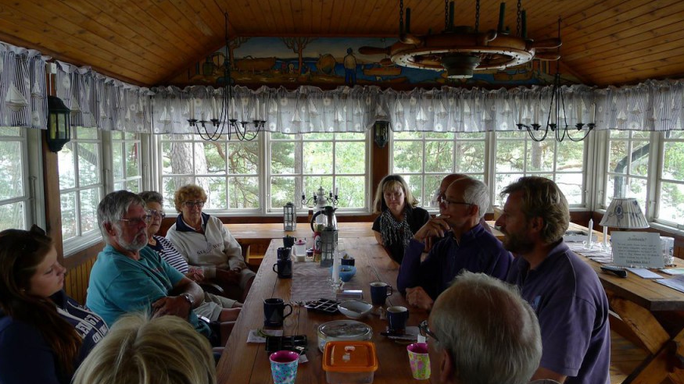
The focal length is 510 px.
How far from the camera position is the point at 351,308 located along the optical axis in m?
2.09

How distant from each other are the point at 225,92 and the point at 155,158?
3.52 feet

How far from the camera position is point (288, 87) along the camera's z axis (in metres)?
5.10

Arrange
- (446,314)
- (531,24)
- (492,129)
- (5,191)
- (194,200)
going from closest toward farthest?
(446,314) < (5,191) < (194,200) < (531,24) < (492,129)

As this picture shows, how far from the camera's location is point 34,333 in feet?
4.47

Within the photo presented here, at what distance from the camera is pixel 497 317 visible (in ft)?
3.18

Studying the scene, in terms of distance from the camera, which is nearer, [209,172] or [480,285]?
[480,285]

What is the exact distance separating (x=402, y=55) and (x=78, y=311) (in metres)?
1.40

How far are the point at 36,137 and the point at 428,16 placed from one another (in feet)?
10.3

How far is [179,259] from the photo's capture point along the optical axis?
126 inches

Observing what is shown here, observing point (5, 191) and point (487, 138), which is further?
point (487, 138)

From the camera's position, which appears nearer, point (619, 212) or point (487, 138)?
point (619, 212)

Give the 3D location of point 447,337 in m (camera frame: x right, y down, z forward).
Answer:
(0.21, 0.29, 1.00)

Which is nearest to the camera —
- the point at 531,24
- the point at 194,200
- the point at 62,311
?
the point at 62,311

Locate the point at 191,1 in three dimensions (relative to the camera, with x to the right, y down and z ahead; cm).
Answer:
(-107, -136, 364)

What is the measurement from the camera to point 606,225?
11.0 ft

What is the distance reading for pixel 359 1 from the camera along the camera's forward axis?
13.2ft

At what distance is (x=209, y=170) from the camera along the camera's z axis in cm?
537

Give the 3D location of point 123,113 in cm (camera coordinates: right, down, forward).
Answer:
(-188, -67, 437)

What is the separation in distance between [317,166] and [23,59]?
9.83ft

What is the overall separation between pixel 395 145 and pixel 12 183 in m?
3.51

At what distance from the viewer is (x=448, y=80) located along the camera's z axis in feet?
17.1

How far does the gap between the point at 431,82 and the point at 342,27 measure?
1065 millimetres
